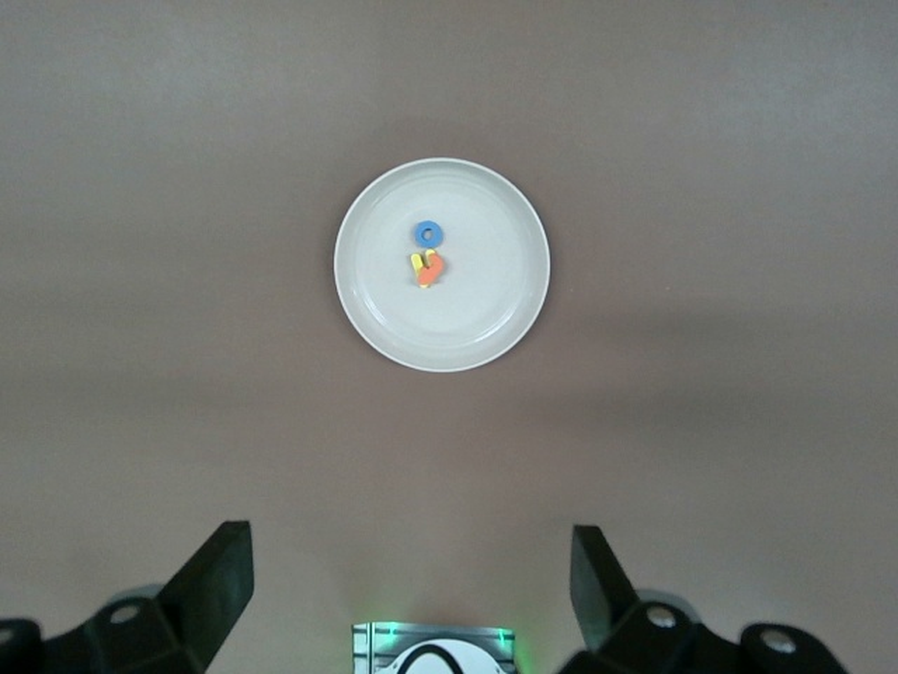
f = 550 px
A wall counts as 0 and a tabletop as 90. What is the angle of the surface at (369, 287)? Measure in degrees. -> 76°
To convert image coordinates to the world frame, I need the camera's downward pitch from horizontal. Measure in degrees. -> 73°
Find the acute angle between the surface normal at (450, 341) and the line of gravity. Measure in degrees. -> 18°
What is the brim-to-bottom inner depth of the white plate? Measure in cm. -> 1.7 centimetres
